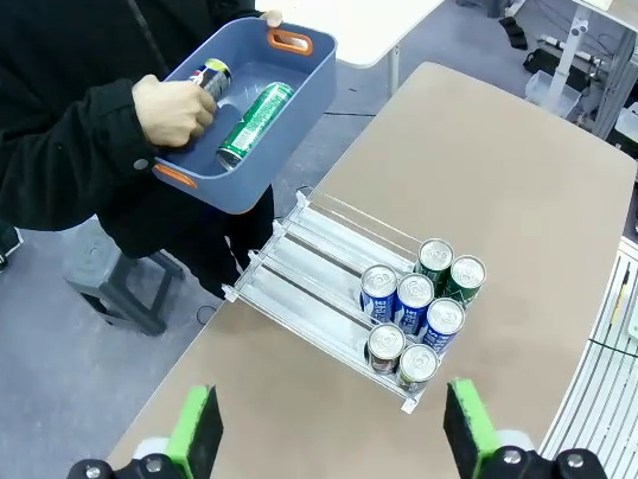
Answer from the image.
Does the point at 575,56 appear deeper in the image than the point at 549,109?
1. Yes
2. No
1
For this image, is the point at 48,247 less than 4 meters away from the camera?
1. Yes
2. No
1
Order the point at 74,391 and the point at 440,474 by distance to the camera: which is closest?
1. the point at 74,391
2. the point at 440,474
2
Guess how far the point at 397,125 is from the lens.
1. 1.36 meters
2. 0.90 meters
2
